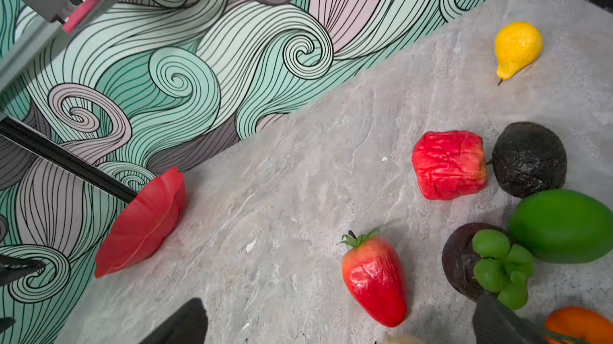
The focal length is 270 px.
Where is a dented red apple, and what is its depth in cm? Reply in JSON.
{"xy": [447, 155], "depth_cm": 26.1}
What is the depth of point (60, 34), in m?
0.542
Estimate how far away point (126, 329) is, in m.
0.475
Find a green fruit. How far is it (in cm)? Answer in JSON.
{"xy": [563, 225], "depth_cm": 19.4}
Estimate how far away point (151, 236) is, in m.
0.551
